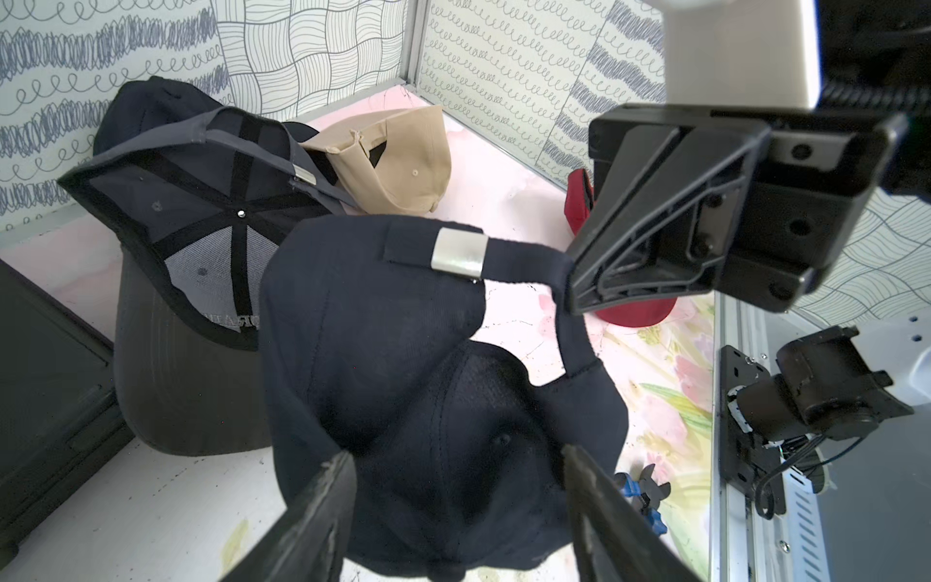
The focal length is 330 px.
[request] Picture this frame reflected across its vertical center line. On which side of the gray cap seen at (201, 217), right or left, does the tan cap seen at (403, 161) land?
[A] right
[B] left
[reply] B
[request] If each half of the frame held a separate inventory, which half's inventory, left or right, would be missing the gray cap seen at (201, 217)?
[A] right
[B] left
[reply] A
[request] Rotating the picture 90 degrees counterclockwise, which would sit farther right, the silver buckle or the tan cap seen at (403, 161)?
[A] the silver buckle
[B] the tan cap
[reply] A
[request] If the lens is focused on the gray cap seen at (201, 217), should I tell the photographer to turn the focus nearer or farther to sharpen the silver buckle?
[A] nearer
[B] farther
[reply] A
